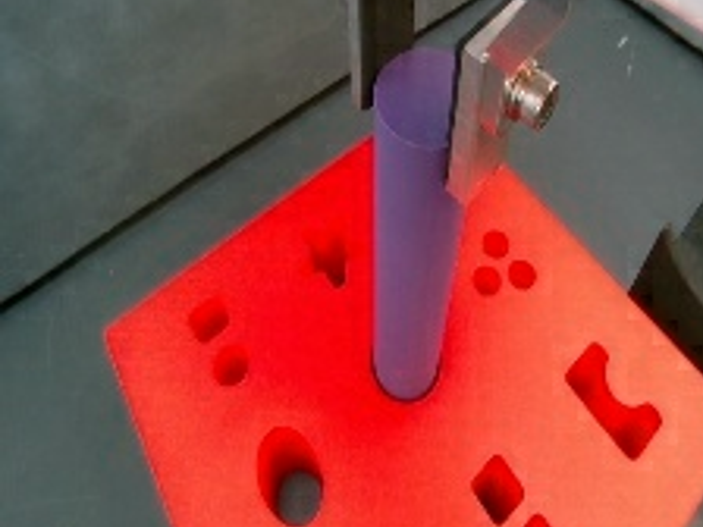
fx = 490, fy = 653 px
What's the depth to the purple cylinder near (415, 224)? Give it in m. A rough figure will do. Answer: 0.16m
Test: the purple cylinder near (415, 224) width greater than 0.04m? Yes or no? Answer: No
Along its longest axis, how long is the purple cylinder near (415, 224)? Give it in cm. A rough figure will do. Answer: 13cm
